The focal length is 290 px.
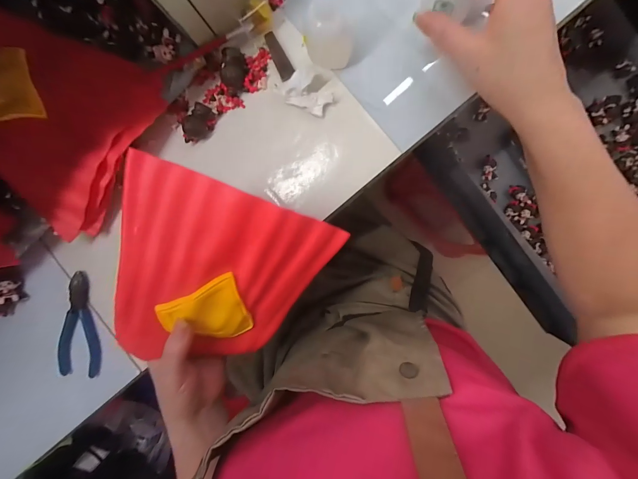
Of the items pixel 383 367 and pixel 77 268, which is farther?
pixel 77 268

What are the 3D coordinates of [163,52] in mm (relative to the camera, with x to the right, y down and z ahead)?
(-159, -191, 301)

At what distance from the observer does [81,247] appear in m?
0.346

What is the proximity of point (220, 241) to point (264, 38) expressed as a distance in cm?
22.7

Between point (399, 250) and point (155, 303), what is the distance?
34.4cm

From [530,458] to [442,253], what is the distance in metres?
0.937

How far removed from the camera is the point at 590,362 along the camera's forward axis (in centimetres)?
20.8

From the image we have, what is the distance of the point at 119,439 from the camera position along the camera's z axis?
0.552m

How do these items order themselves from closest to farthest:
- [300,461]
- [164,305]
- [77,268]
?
[300,461]
[164,305]
[77,268]

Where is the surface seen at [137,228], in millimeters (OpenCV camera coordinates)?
(-135, -8, 219)

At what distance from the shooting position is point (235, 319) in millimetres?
276

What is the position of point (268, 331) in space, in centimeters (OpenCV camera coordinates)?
(-5.2, 9.6, 30.6)

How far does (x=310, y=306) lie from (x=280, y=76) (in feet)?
1.040

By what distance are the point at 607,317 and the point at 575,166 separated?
0.133 meters

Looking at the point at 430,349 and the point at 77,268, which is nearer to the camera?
the point at 430,349

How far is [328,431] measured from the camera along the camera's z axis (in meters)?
0.211

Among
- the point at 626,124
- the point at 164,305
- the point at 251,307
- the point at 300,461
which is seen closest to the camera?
the point at 300,461

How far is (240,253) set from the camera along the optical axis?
25.0cm

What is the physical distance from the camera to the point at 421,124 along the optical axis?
304mm

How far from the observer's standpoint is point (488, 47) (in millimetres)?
226

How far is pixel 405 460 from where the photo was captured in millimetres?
170

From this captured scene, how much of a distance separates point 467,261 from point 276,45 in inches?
36.98

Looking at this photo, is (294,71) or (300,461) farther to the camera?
(294,71)
